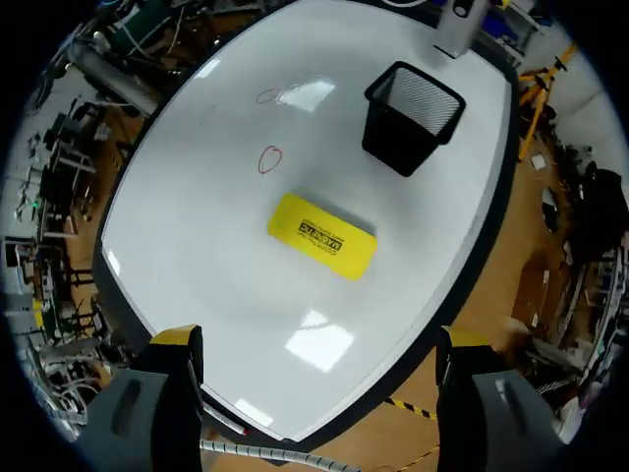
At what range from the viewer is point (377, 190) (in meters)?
0.228

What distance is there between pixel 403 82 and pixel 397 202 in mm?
137

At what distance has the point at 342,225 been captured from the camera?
201 mm

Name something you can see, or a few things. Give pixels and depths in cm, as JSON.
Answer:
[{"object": "eraser", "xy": [321, 237], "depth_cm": 20.2}]

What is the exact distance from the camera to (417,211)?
22.3 centimetres

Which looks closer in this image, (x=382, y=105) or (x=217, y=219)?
(x=382, y=105)

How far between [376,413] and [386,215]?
290 millimetres

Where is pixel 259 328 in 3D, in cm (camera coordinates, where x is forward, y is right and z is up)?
(23.4, -7.4, -11.0)

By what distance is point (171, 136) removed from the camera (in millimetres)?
265

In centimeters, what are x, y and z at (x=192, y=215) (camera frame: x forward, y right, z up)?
(25.0, -17.9, 3.5)

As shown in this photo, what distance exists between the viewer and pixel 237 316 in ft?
0.780

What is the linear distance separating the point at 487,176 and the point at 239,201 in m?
0.346

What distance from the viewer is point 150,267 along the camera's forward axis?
10.11 inches

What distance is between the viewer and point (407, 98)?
0.555ft

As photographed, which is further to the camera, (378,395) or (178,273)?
(178,273)

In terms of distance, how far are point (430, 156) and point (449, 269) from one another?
144 millimetres

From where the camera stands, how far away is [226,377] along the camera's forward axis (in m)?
0.237
